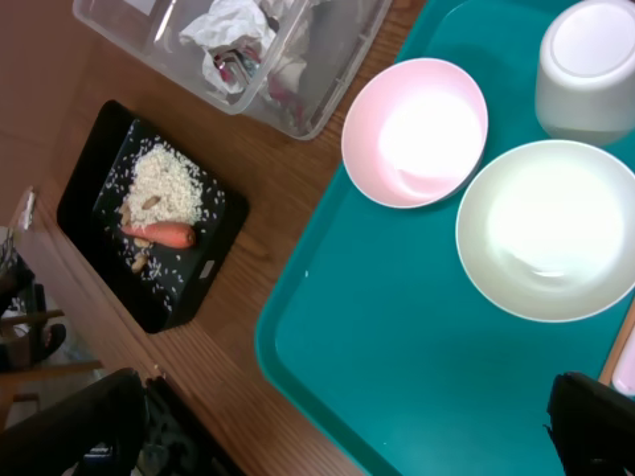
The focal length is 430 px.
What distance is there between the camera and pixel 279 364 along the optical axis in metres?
0.42

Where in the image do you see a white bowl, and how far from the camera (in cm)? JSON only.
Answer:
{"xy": [554, 232], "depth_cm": 29.9}

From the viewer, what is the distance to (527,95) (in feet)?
1.07

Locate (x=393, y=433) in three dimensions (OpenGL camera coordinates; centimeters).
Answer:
(6.5, -16.5, -35.9)

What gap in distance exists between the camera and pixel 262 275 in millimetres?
453

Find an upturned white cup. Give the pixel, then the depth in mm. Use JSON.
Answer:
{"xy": [595, 66], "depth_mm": 232}

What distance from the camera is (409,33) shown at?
1.207 feet

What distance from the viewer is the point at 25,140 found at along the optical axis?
0.67m

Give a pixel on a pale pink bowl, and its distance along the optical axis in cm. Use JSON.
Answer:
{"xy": [414, 132], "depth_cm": 36.6}

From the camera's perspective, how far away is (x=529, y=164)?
288 mm

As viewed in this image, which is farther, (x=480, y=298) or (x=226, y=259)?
(x=226, y=259)

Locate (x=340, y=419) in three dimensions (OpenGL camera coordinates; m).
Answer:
(0.021, -0.164, -0.386)

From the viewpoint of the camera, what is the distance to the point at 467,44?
1.162ft

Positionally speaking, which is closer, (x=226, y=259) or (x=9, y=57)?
(x=226, y=259)

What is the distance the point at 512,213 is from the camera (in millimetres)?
306

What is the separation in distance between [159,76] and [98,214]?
207 millimetres

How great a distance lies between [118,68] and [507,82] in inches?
21.13

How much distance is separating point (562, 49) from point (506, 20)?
0.12 metres

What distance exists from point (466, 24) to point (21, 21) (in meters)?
0.58

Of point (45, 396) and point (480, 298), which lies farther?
point (45, 396)
